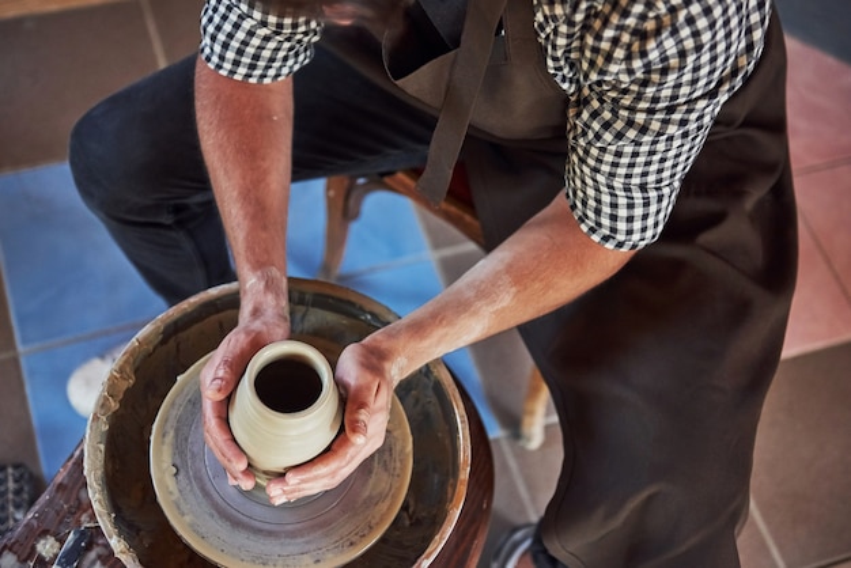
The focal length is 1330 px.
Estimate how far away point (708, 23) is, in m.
1.169
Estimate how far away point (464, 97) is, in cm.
128.5
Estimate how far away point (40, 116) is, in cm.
208.5
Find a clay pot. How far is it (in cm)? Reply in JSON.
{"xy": [284, 408], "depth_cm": 122.1}
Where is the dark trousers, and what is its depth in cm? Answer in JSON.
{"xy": [173, 171], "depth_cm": 151.7}
